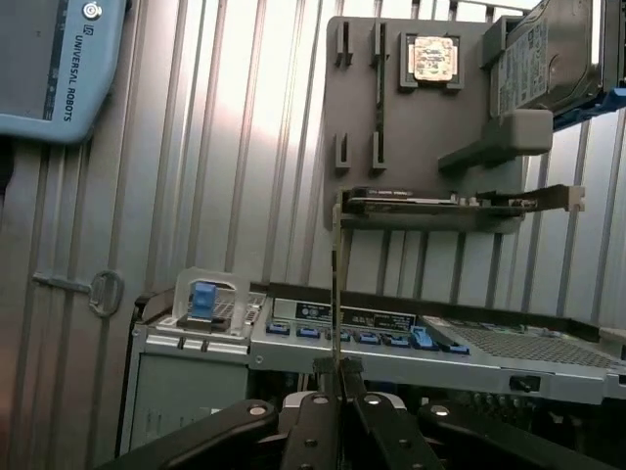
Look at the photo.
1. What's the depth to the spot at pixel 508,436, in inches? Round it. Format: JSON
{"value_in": 3}
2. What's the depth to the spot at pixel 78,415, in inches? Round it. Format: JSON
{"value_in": 15}
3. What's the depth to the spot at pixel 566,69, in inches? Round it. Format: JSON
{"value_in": 11}
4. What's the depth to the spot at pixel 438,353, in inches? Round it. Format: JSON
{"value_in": 10}
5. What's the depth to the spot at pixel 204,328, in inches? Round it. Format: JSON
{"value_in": 9}
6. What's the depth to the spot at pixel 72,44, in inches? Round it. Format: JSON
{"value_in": 14}
